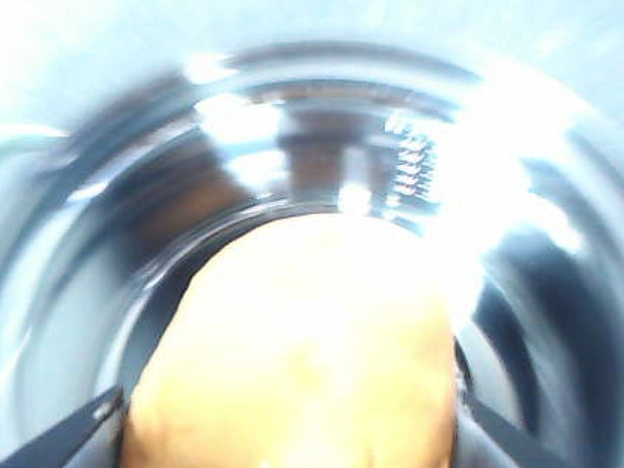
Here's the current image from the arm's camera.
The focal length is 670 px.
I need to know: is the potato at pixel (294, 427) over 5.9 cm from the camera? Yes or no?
Yes

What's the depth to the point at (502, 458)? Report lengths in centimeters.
10.0

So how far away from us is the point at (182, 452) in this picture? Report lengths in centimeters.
9.6

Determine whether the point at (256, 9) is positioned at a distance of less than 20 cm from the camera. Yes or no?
No

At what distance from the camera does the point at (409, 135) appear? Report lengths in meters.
0.255

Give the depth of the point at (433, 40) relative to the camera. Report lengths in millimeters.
412

